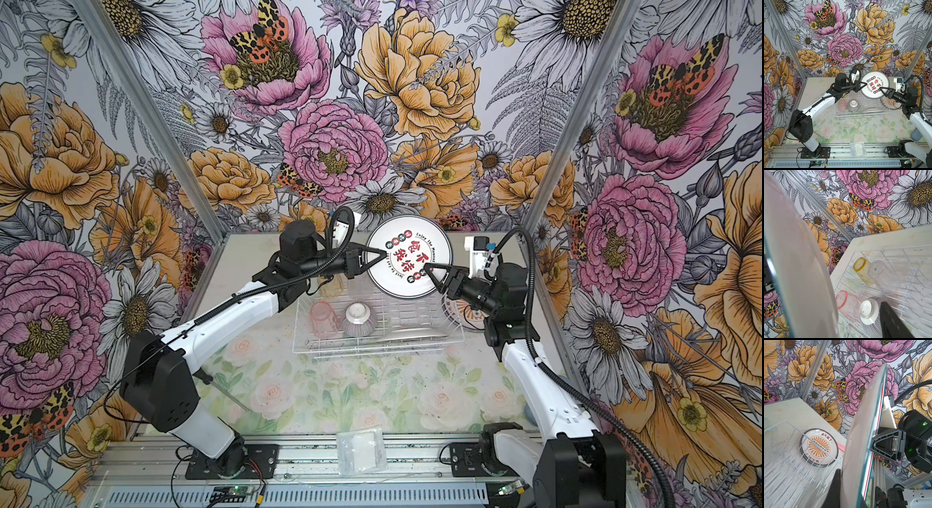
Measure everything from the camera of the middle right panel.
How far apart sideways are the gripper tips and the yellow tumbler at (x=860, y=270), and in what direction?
0.044 m to the right

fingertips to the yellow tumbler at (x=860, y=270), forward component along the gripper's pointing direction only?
0.283 m

